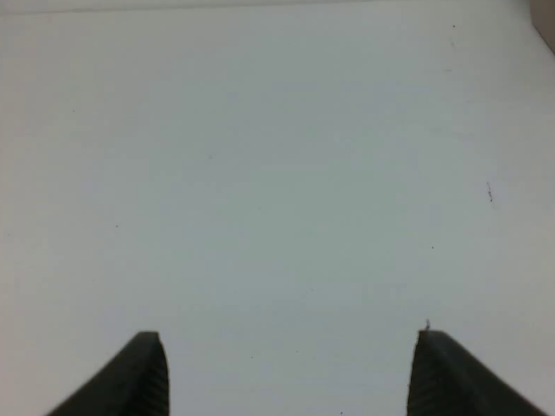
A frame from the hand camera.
Tell me how much more distant the surface at (47, 139) is than the surface at (138, 375). In cm, please. Format: JSON -> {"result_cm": 31.3}
Tell me how much more distant the surface at (142, 49) is than the surface at (362, 109). In cm, please. Format: JSON -> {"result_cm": 7.8}
Tell me how much more distant the surface at (379, 34) is than the surface at (489, 115). In cm, please. Format: JSON -> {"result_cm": 9.1}
Distance from the surface at (142, 49) to the surface at (489, 115)? In cm, please. Format: JSON -> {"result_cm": 26.5}
What's the spatial distance between the surface at (47, 139) and the surface at (58, 74)? In cm, please. Format: JSON -> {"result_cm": 8.8}
Determine the distance from the surface at (362, 109) to the surface at (379, 34). In cm, please. Format: JSON -> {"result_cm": 10.9}
please estimate depth for the surface at (58, 74)
In cm, please. Format: JSON -> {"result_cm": 47.6}
